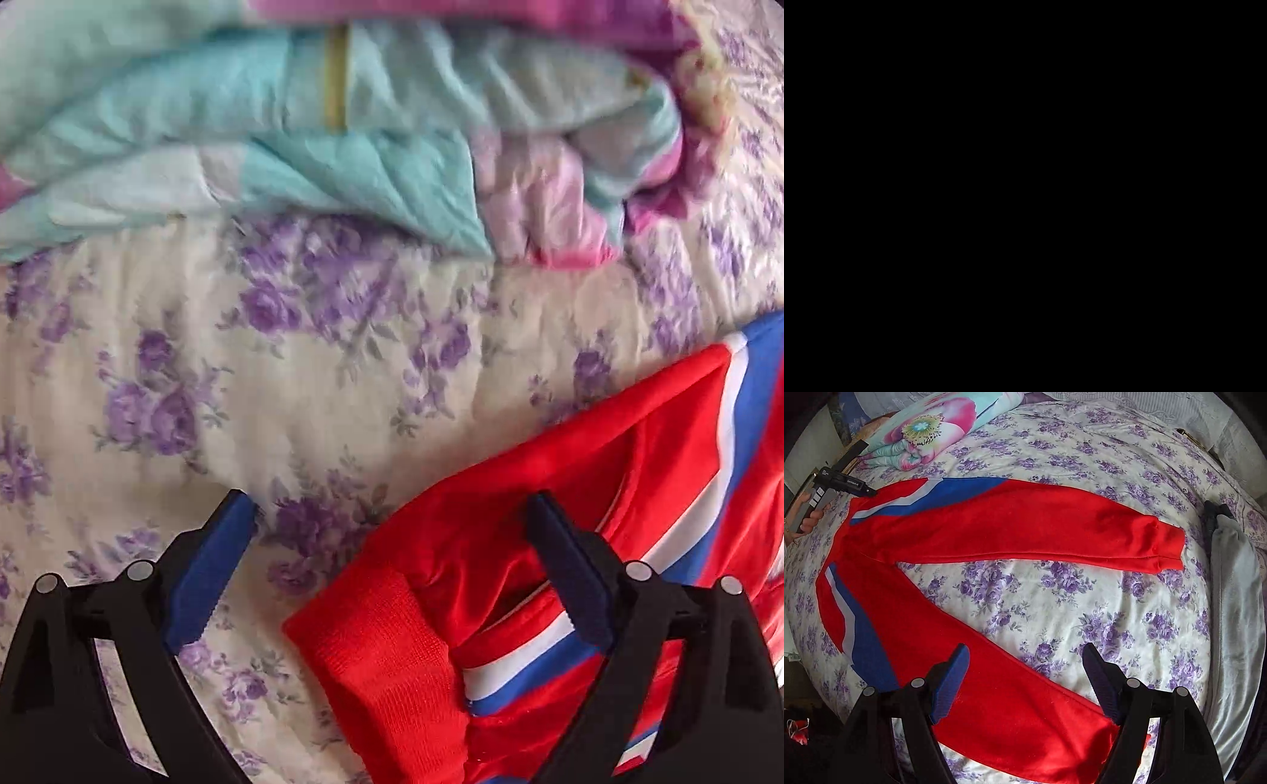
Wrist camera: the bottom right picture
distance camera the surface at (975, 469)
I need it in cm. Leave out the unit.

28.1

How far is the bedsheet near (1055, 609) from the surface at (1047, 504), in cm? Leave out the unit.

14.3

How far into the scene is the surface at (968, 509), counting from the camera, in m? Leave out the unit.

0.237

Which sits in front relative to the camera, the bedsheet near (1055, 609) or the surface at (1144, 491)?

bedsheet near (1055, 609)

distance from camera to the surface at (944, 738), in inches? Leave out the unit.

6.0

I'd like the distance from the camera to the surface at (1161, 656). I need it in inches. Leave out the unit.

7.5

